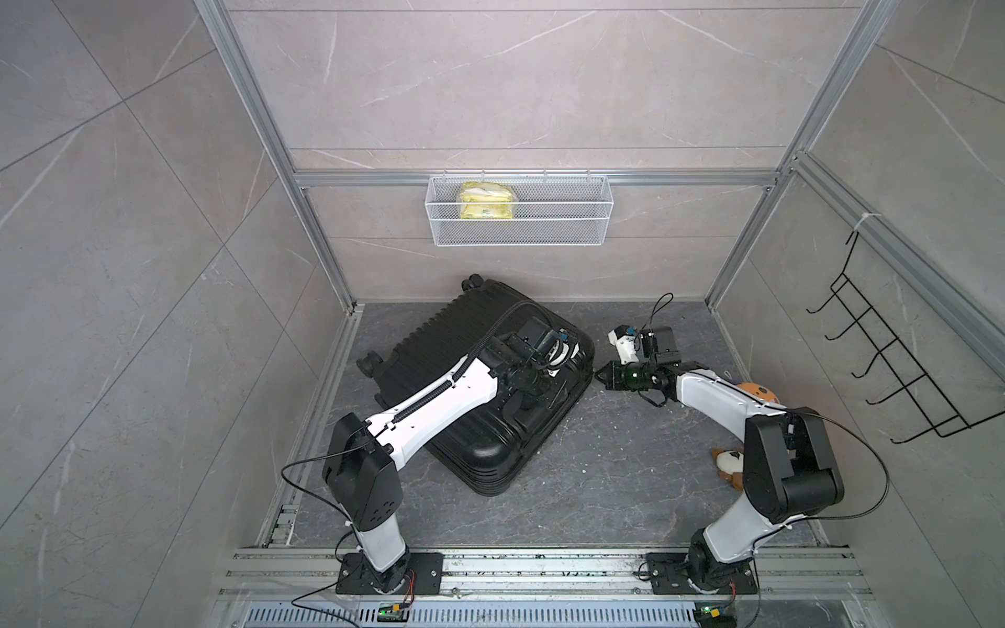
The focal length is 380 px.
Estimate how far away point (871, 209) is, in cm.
72.4
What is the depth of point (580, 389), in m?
0.84
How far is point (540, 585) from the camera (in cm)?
74.4
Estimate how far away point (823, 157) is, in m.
0.85
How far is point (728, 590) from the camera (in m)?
0.73
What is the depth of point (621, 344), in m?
0.87
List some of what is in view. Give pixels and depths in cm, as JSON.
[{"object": "black wire hook rack", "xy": [863, 313], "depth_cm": 73.1}, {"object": "aluminium base rail", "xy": [578, 589], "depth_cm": 74.4}, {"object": "yellow packet in basket", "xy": [470, 191], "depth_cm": 88.3}, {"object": "white wire mesh basket", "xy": [545, 211], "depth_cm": 91.3}]
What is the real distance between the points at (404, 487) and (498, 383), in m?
0.47
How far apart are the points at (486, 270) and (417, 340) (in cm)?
39.9
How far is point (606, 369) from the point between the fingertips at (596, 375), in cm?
4.6
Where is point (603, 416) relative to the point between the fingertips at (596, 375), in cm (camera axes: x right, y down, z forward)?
2.5, 10.9, 3.3
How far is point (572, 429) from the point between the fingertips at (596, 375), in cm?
14.9
